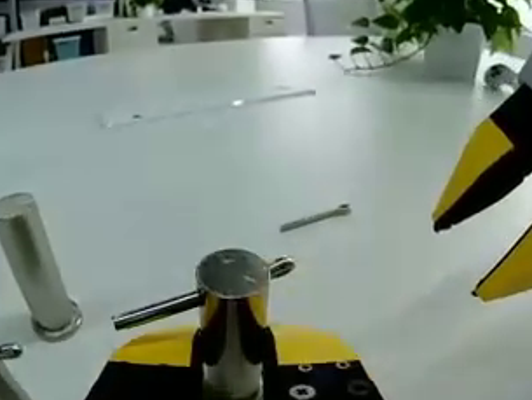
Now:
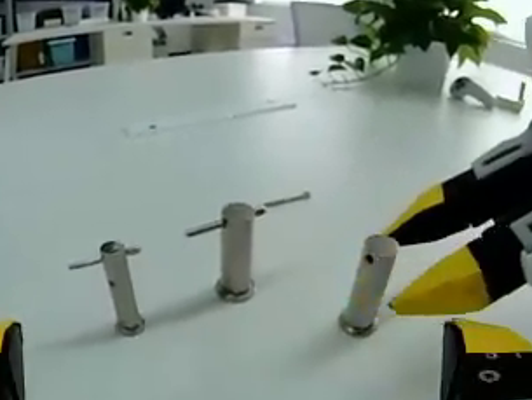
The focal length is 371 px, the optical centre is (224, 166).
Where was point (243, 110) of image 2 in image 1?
[252, 97]
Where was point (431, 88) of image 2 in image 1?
[464, 76]
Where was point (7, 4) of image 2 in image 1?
[11, 2]
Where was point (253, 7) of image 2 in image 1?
[263, 2]
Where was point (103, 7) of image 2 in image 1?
[109, 4]
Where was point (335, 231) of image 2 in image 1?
[393, 263]
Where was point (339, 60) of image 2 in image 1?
[362, 42]
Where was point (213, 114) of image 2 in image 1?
[216, 101]
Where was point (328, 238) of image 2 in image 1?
[384, 276]
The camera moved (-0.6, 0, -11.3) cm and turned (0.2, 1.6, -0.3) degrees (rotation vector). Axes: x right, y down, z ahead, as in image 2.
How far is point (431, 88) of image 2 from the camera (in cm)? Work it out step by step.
Same point in image 1: (464, 76)
Lens distortion: too large to triangulate
Depth by eye ≈ 78.0 cm
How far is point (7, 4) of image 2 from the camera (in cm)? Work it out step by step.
Same point in image 1: (11, 2)
Lens distortion: too large to triangulate
Depth by eye ≈ 380.0 cm
